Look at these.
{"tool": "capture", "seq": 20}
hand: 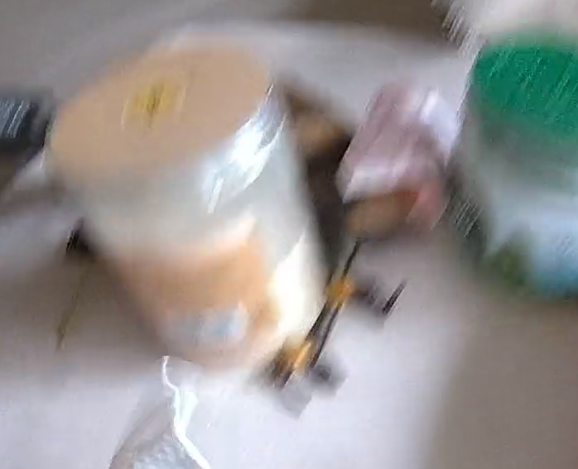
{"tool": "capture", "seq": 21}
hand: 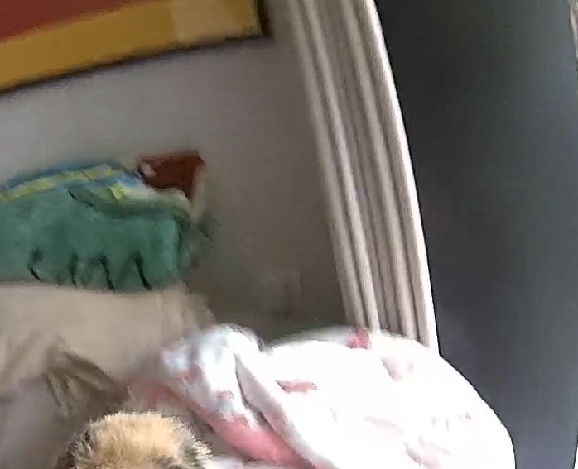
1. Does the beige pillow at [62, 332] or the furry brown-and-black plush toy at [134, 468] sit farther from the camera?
beige pillow
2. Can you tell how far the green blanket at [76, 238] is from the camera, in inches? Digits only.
39
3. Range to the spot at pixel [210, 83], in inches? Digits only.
47
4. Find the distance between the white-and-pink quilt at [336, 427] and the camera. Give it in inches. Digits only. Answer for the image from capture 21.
23
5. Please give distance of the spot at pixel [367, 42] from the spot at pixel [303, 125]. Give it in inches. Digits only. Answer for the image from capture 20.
5
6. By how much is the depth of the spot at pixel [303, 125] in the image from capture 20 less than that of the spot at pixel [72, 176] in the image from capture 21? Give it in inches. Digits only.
32
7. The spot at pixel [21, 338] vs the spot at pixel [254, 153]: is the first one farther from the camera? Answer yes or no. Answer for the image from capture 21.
no
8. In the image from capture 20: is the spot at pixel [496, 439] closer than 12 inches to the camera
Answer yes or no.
yes
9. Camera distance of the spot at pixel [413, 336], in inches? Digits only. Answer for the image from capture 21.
32
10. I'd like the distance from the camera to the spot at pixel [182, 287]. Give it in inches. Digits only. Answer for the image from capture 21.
42
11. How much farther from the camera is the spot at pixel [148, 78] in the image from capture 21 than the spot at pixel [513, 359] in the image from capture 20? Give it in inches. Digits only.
39
